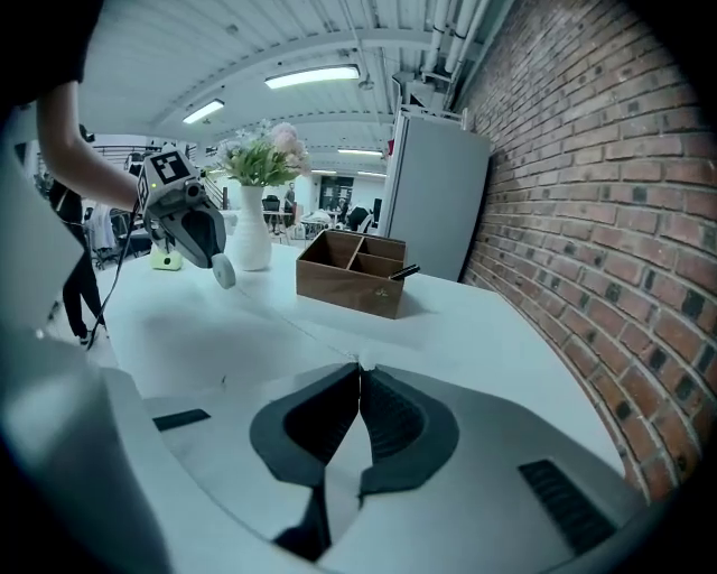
The spot at column 372, row 154 has a depth from the camera of 147.0 inches.
The small round tape measure near column 223, row 271 has a depth from the camera of 7.5 inches.
The spot at column 382, row 346 has a depth from the camera of 9.0 inches.
The spot at column 455, row 258 has a depth from the camera of 37.4 inches.
The spot at column 280, row 225 has a depth from the camera of 146.9 inches.
